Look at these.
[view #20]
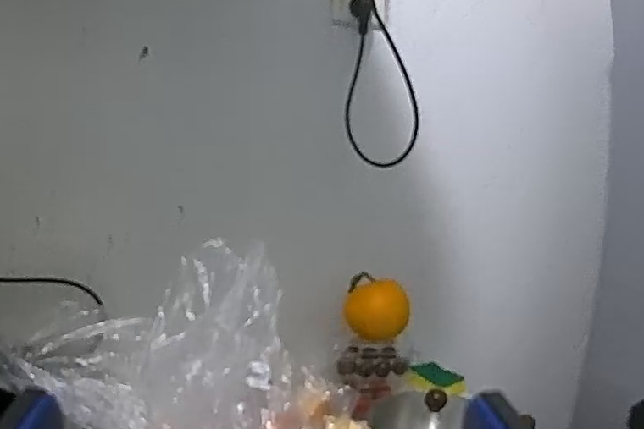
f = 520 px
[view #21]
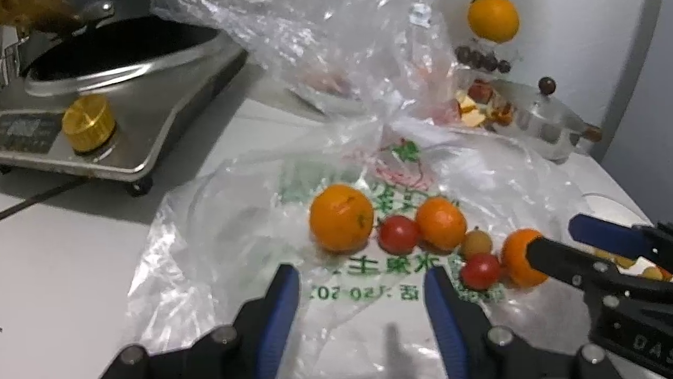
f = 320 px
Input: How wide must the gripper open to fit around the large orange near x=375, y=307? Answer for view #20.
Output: 10 cm
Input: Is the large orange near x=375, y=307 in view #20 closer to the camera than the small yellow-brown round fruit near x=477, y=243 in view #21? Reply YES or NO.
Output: NO
